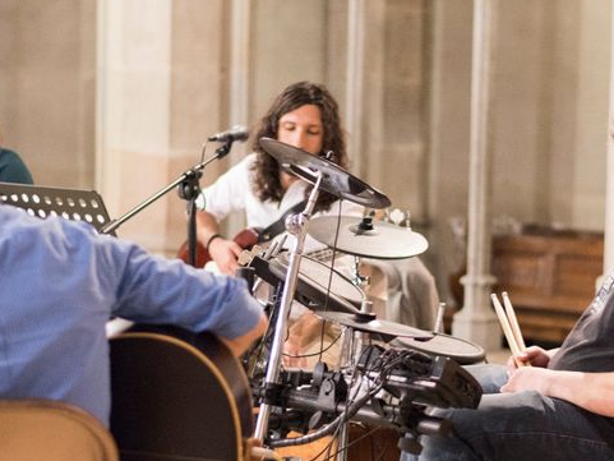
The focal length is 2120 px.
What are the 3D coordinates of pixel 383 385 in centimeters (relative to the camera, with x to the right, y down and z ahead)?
(14, 29, 395)

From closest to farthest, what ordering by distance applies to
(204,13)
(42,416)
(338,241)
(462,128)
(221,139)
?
1. (42,416)
2. (338,241)
3. (221,139)
4. (204,13)
5. (462,128)

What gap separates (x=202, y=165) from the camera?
586cm

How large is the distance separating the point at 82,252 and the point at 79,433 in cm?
27

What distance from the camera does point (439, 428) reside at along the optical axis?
12.6 ft

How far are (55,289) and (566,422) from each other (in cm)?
154

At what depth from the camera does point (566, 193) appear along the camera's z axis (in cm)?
1267

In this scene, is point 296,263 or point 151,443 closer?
point 151,443

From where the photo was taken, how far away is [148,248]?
32.3 ft

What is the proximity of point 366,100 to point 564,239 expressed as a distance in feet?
4.18

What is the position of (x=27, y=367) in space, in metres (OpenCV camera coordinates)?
(-0.38, 0.19, 2.91)

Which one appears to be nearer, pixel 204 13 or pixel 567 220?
pixel 204 13

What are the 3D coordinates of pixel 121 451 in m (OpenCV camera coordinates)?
(-0.28, 0.33, 3.16)

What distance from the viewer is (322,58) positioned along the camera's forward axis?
1280cm

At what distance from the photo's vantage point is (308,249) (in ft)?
20.2

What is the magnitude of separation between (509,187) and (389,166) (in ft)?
3.03

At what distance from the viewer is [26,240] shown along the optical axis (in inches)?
115

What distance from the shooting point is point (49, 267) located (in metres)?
2.92

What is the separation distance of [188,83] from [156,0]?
406mm

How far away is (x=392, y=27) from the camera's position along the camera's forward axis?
12071mm

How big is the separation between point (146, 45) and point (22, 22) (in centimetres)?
225

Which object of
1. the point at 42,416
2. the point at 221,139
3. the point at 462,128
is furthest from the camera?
the point at 462,128

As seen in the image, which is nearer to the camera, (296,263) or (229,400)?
(229,400)
